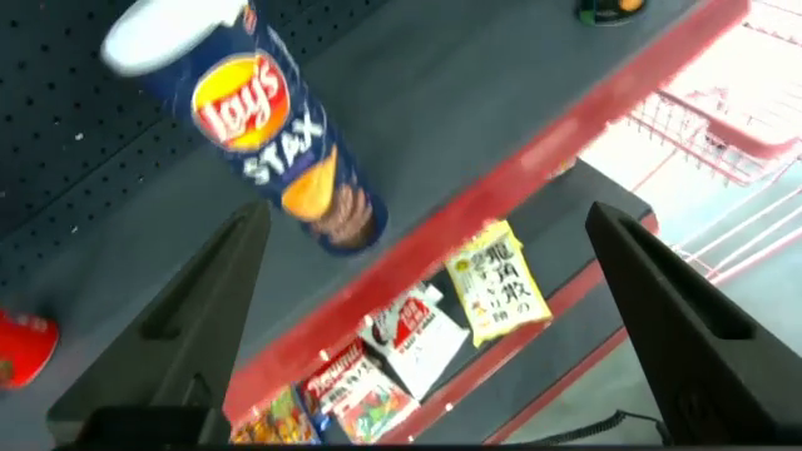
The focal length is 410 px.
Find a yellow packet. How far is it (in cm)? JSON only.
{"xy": [499, 295], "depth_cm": 68.8}
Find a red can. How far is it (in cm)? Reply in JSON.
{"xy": [29, 332], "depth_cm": 39.7}
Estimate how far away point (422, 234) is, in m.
0.333
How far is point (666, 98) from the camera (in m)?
0.566
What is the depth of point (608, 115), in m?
0.354
